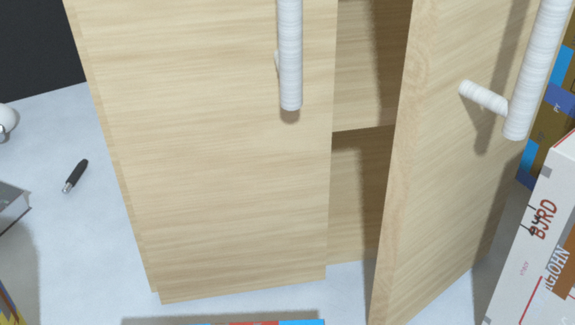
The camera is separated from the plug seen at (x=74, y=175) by 51.0 centimetres.
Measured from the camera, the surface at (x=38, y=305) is 41.7 centimetres away.
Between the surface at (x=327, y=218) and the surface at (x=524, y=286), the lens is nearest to the surface at (x=524, y=286).
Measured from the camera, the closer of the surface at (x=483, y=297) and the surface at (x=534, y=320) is the surface at (x=534, y=320).
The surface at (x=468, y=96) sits 26.0 centimetres from the camera.
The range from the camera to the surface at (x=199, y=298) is 41.5 centimetres.
